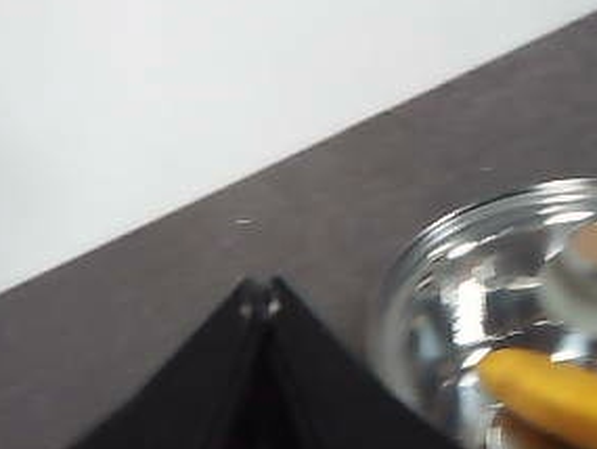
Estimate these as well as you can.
I need to know which is nearer the camera, the spot at (28, 366) or the spot at (325, 414).
A: the spot at (28, 366)
B: the spot at (325, 414)
Answer:
B: the spot at (325, 414)
camera to the spot at (422, 269) distance pls
A: 56 cm
B: 78 cm
Answer:
A: 56 cm
Where along the depth axis is the spot at (361, 326), counting from the camera?
A: 126 cm
B: 72 cm
C: 41 cm
Answer:
B: 72 cm
How much depth separates the spot at (449, 424) from the spot at (334, 156)?
A: 33 cm
B: 20 cm
Answer:
A: 33 cm
What is the distance between the camera and the spot at (453, 17)?
A: 170 cm
B: 93 cm
Answer:
B: 93 cm
